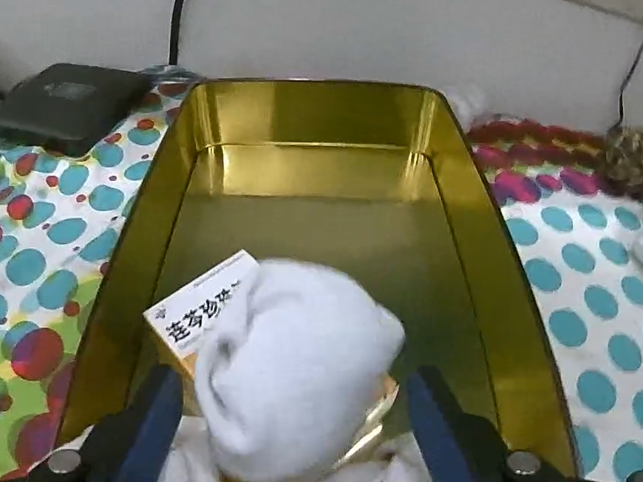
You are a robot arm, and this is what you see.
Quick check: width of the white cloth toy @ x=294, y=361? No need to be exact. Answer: 48 mm
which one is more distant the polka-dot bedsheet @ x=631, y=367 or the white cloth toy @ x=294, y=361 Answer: the polka-dot bedsheet
